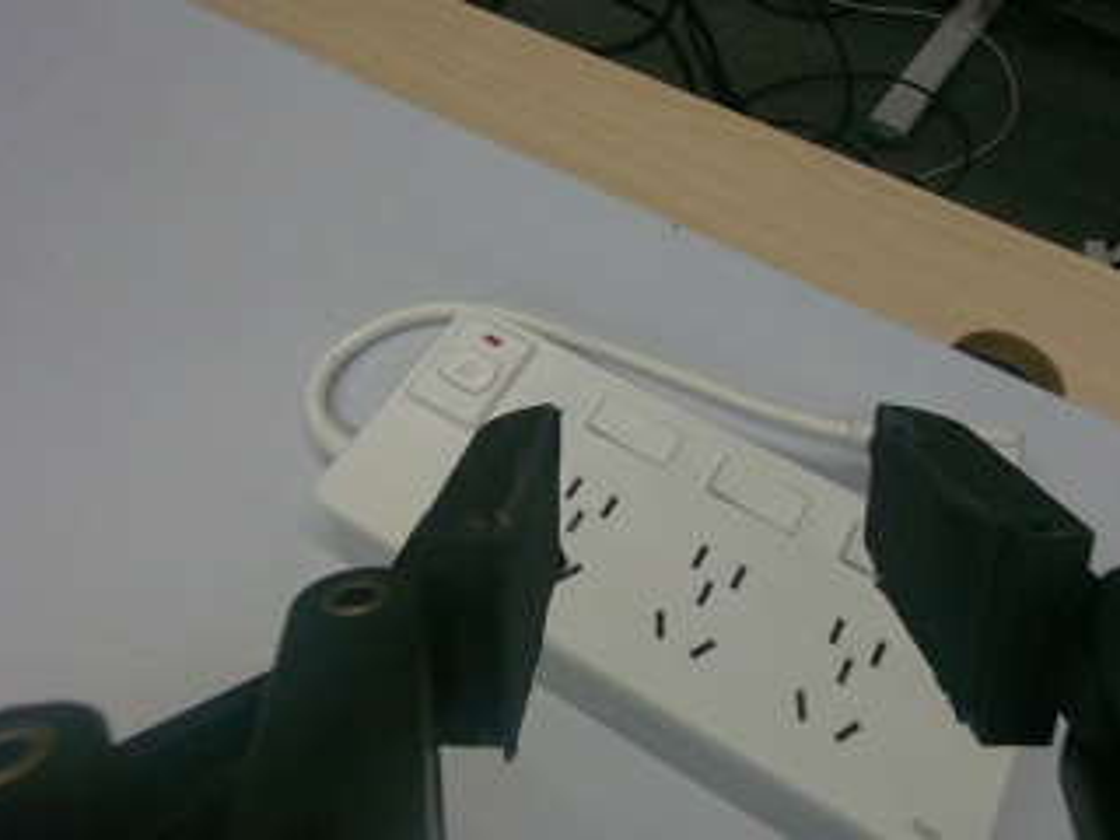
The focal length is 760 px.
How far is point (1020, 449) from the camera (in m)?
0.234
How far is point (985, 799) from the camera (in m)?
0.195
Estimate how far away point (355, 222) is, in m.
0.319
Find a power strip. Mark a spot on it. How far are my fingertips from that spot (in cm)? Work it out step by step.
Where the fingertips would meet: at (706, 463), depth: about 11.2 cm
Power strip: at (733, 649), depth: about 21.2 cm
Ahead = object depth - fingertip depth = 21.2 - 11.2 = 10.0 cm
Right of the fingertips: about 1.5 cm
Down from the fingertips: about 5.8 cm
Total distance = sqrt(ahead^2 + right^2 + down^2) = sqrt(10.0^2 + 1.5^2 + 5.8^2) = 11.7 cm
